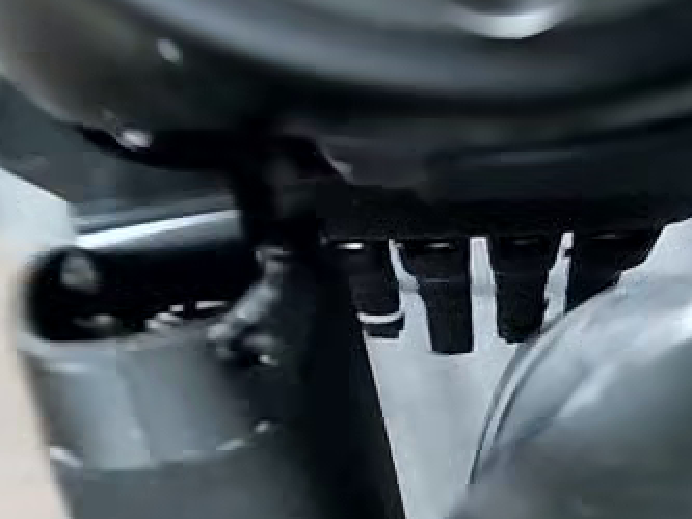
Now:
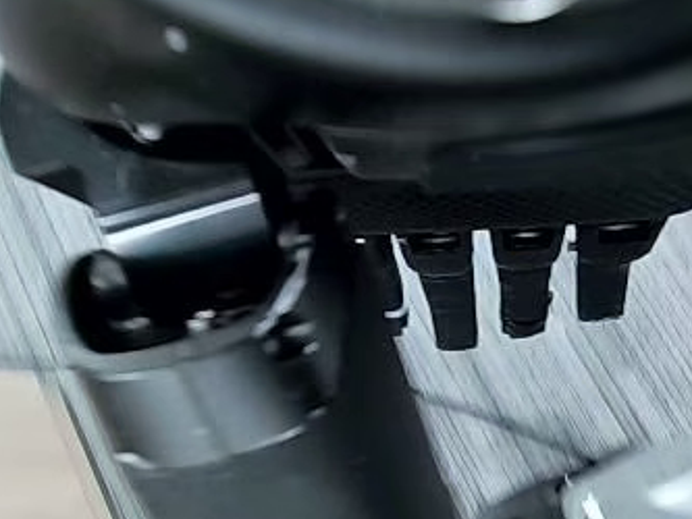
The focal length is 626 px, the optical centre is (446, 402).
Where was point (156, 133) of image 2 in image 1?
on the gripper
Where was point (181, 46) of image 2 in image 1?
on the gripper
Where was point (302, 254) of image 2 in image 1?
on the gripper
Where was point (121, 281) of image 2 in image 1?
on the gripper
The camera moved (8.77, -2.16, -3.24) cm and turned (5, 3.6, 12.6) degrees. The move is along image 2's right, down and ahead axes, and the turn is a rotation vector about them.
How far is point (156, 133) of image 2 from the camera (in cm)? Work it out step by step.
In image 1: it moves with the camera, so can't triangulate
Estimated depth ≈ 5.5 cm
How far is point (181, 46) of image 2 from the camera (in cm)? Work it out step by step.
In image 1: it moves with the camera, so can't triangulate
Estimated depth ≈ 4.8 cm
